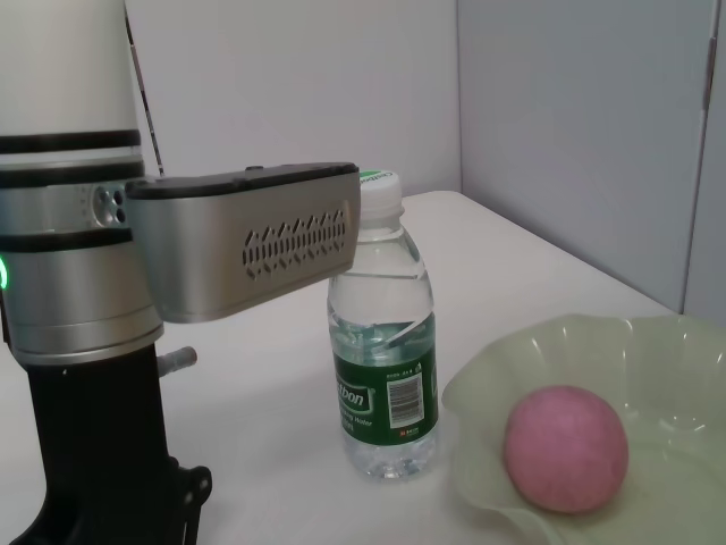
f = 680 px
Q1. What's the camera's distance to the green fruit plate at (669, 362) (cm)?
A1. 43.4 cm.

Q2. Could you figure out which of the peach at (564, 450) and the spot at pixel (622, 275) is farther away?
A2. The spot at pixel (622, 275).

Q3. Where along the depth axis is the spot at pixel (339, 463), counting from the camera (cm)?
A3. 43.2 cm.

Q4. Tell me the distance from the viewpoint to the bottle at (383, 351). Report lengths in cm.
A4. 37.3 cm.

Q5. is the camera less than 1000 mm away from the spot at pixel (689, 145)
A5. Yep.

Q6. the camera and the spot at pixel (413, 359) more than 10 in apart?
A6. Yep.

